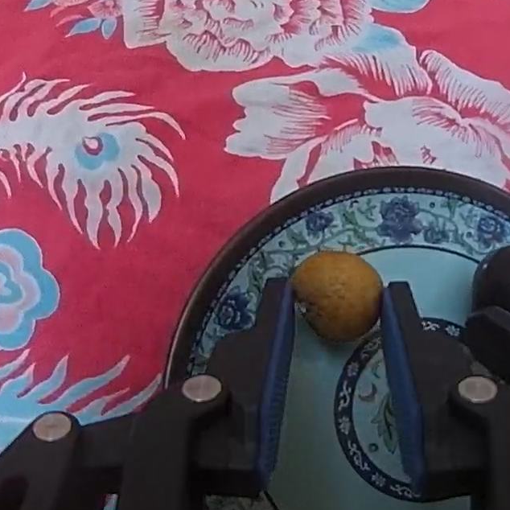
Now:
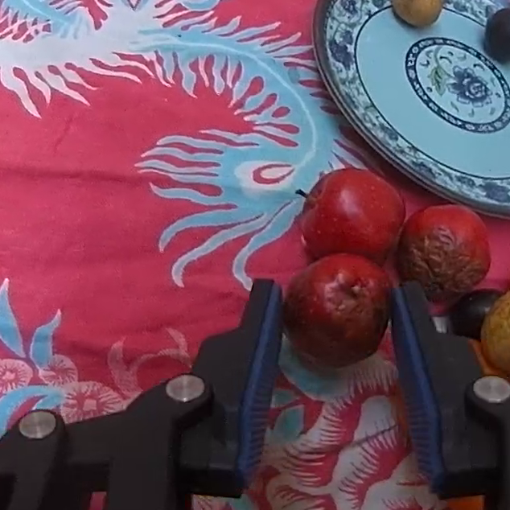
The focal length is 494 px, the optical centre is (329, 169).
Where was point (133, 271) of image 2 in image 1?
out of view
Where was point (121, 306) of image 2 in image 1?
out of view
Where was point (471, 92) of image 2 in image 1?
hidden
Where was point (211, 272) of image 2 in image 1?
out of view
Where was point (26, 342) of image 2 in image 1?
out of view
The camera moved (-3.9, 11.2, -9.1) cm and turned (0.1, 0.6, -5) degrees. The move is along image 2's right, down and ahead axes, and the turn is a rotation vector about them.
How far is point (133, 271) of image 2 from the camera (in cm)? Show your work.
Same point in image 1: out of view, so can't triangulate
Depth ~ 13.8 cm
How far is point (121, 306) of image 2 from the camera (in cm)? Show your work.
Same point in image 1: out of view, so can't triangulate
Depth ~ 13.1 cm
